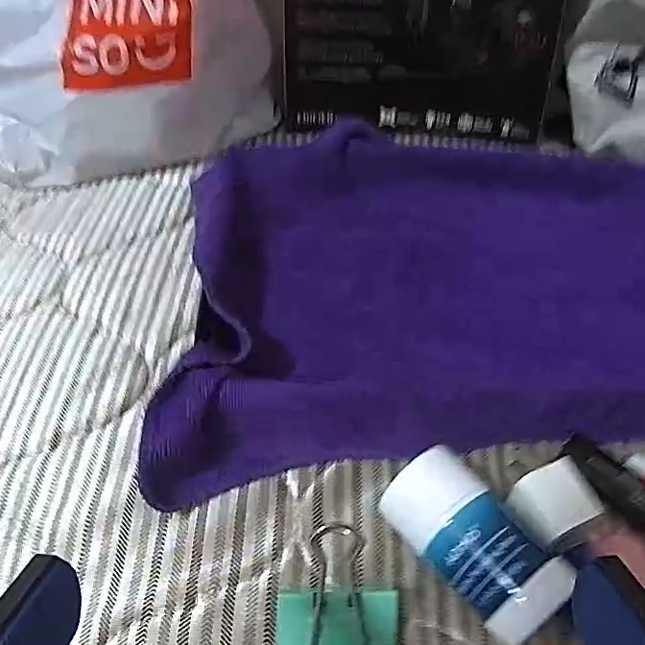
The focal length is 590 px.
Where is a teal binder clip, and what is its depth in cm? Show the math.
Position in the image: (328, 624)
Edge pixels: (279, 592), (396, 592)
Size in pixels = 396 - 279 = 117 px
Physical size ≈ 4.1 cm
Distance from the camera = focal length · physical size / size in pixels = 590 · 4.1 / 117 = 20.7 cm
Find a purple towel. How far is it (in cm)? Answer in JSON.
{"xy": [397, 299], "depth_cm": 30.9}
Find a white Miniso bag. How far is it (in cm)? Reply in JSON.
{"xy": [121, 52], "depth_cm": 30.8}
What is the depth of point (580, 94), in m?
0.403
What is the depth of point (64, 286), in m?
0.328
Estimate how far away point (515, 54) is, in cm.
38.2
